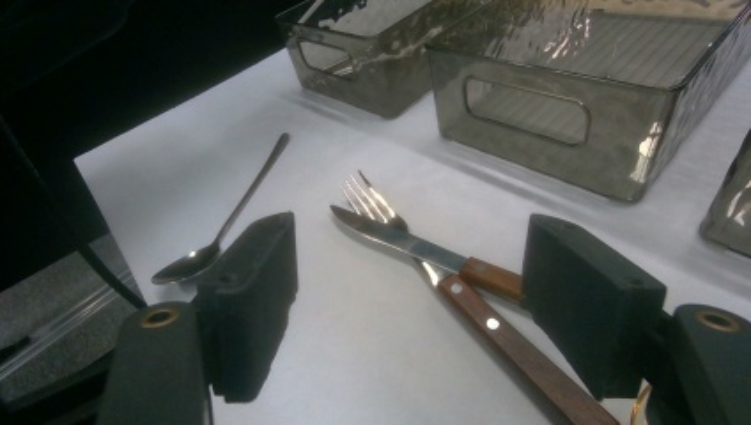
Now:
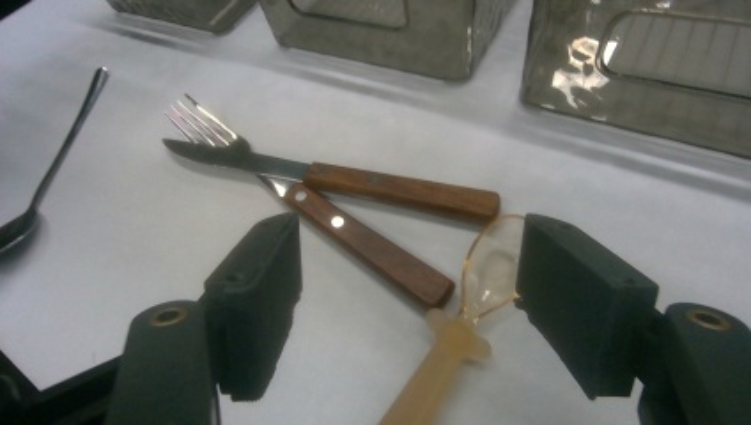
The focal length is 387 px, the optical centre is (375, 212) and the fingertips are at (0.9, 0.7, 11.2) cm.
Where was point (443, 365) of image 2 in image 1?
out of view
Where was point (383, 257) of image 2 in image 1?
[540, 374]
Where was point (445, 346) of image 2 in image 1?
out of view
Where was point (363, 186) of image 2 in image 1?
[522, 293]
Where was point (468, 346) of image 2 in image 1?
out of view
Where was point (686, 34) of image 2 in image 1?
out of view
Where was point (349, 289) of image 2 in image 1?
[496, 397]
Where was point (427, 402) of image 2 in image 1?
out of view
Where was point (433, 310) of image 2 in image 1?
out of view
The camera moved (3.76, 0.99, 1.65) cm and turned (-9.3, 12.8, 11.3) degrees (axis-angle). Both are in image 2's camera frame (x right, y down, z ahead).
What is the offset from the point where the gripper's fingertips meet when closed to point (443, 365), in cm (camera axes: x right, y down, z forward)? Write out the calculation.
Same point in image 1: out of view, so can't triangulate
Estimated depth ≈ 14.4 cm
Right of the camera = (x - centre x) * depth / focal length = (443 - 375) * 14.4 / 387 = 2.5 cm
Down from the camera = (y - centre y) * depth / focal length = (365 - 212) * 14.4 / 387 = 5.7 cm
From the fingertips = (right, down, depth) - fingertips = (2.5, 5.7, 14.4) - (0.9, 0.7, 11.2) = (1.6, 5.0, 3.2) cm
Is that point where the fingertips would close? no
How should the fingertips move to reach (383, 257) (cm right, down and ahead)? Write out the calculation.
Same point in image 1: (540, 374)
Lens distortion: small
Without the rotation = (540, 374) rotated by (9.3, -12.8, -11.3) degrees = (460, 273)
Shift in x = 460 - 383 = 77 px
Pixels from centre = 460 - 375 = 85 px
Depth = (focal length * move right - pixels from centre * move ahead) / shift = (387 * 3.76 - 85 * 1.65) / 77 = (1455.12 - 140.25) / 77 = 1314.87 / 77 = 17.1 cm
Right of the camera = (x - centre x) * depth / focal length = (383 - 375) * 17.1 / 387 = 0.4 cm
Down from the camera = (y - centre y) * depth / focal length = (257 - 212) * 17.1 / 387 = 2.0 cm
From the fingertips = (right, down, depth) - fingertips = (0.4, 2.0, 17.1) - (0.9, 0.7, 11.2) = (-0.5, 1.3, 5.9) cm
Is that point where the fingertips would close? no
